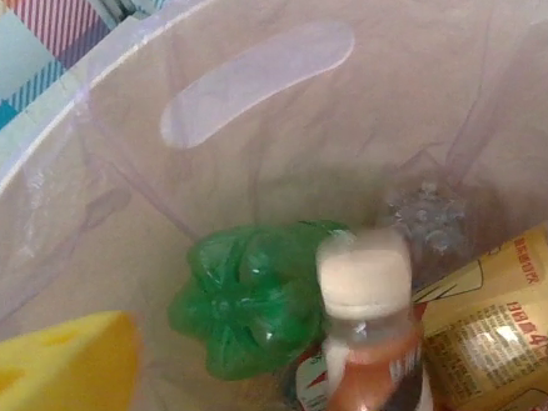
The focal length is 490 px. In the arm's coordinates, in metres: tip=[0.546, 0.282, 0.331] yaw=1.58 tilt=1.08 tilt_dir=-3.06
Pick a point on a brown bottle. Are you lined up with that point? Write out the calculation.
Brown bottle: pixel (373, 400)
Going straight down, the gripper lands at: (378, 403)
Offset right in the image ≈ -0.001 m
Offset up in the image ≈ 0.001 m
Image right, in the arm's axes = (cos(yaw), sin(yaw)) = (cos(1.58), sin(1.58)) = (-0.009, 1.000)
Image up, in the arm's axes = (-sin(yaw), cos(yaw)) = (-1.000, -0.009)
Move = offset right × image right + offset up × image up = -0.001 × (-0.009, 1.000) + 0.001 × (-1.000, -0.009) = (-0.001, -0.001) m
Goal = tip + move = (0.546, 0.282) + (-0.001, -0.001) = (0.545, 0.281) m
Distance to move = √((-0.001)² + (-0.001)²) = 0.001 m
Lined up (within 0.02 m)? 0.001 < 0.02, so yes
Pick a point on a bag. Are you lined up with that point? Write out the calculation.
Bag: pixel (504, 13)
Going straight down, the gripper lands at: (378, 403)
Offset right in the image ≈ 0.060 m
Offset up in the image ≈ 0.127 m
Image right, in the arm's axes = (cos(yaw), sin(yaw)) = (cos(1.58), sin(1.58)) = (-0.009, 1.000)
Image up, in the arm's axes = (-sin(yaw), cos(yaw)) = (-1.000, -0.009)
Move = offset right × image right + offset up × image up = 0.060 × (-0.009, 1.000) + 0.127 × (-1.000, -0.009) = (-0.128, 0.059) m
Goal = tip + move = (0.546, 0.282) + (-0.128, 0.059) = (0.418, 0.341) m
Distance to move = √((-0.128)² + 0.059²) = 0.141 m
Lined up (within 0.02 m)? 0.141 ≥ 0.02, so no
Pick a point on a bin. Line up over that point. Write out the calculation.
Bin: pixel (254, 88)
Going straight down, the gripper lands at: (378, 403)
Offset right in the image ≈ -0.043 m
Offset up in the image ≈ 0.118 m
Image right, in the arm's axes = (cos(yaw), sin(yaw)) = (cos(1.58), sin(1.58)) = (-0.009, 1.000)
Image up, in the arm's axes = (-sin(yaw), cos(yaw)) = (-1.000, -0.009)
Move = offset right × image right + offset up × image up = -0.043 × (-0.009, 1.000) + 0.118 × (-1.000, -0.009) = (-0.118, -0.044) m
Goal = tip + move = (0.546, 0.282) + (-0.118, -0.044) = (0.428, 0.238) m
Distance to move = √((-0.118)² + (-0.044)²) = 0.126 m
Lined up already (within 0.02 m)? 0.126 ≥ 0.02, so no
